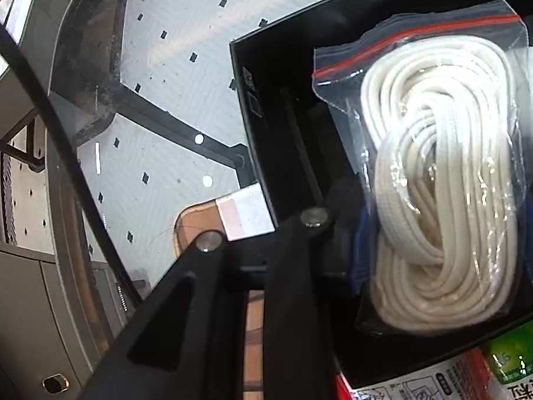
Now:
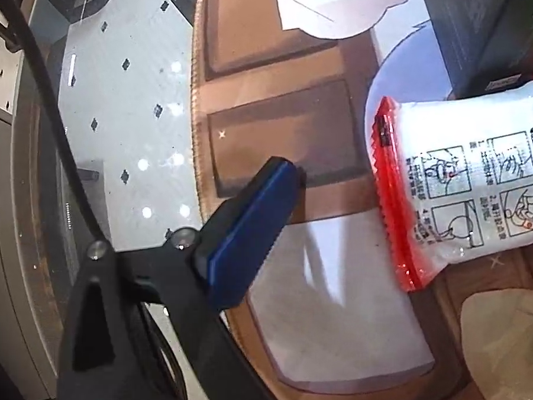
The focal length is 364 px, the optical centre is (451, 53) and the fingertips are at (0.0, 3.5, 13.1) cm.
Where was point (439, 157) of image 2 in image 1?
[370, 393]
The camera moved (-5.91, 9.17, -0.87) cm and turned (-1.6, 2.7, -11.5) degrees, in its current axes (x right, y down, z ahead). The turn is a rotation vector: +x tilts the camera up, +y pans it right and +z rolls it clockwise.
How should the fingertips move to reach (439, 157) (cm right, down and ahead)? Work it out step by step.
In image 1: (370, 393)
Lens distortion: too large to triangulate
Estimated depth ≈ 10.3 cm
Right of the camera = (x - centre x) * depth / focal length = (439 - 451) * 10.3 / 364 = -0.3 cm
Down from the camera = (y - centre y) * depth / focal length = (157 - 53) * 10.3 / 364 = 2.9 cm
From the fingertips = (right, down, depth) - fingertips = (-0.3, 2.9, 10.3) - (0.0, 3.5, 13.1) = (-0.3, -0.6, -2.8) cm
If I closed now, would that point be between the fingertips? maybe
